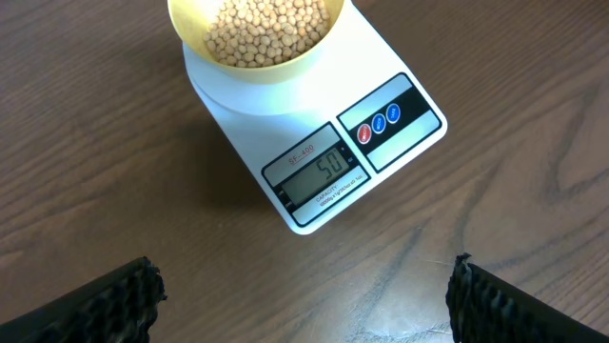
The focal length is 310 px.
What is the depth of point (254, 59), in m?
0.222
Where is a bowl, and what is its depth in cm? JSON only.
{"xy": [193, 13], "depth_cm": 21.3}
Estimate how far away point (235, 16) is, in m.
0.229
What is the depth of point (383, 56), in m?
0.252
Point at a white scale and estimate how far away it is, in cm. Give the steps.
Position in the image: (324, 130)
Edge pixels: (235, 148), (383, 40)
Size in the image = sqrt((383 - 235)^2 + (148 - 40)^2) = 183 px
Actual size: about 15.1 cm
Depth = focal length * actual size / size in the image = 310 * 15.1 / 183 = 25.6 cm
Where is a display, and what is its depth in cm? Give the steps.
Position in the image: (328, 167)
Edge pixels: (288, 195), (342, 157)
Size in the image = sqrt((342 - 288)^2 + (195 - 157)^2) = 66 px
Actual size: about 5.1 cm
Depth = focal length * actual size / size in the image = 310 * 5.1 / 66 = 24.0 cm
